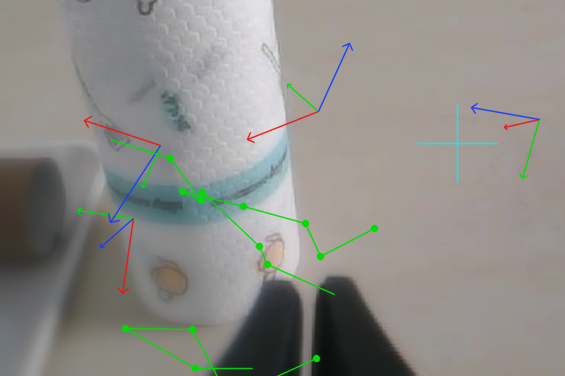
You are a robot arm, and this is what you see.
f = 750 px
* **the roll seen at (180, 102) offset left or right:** 0.047 m to the left
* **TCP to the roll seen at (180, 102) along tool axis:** 0.166 m
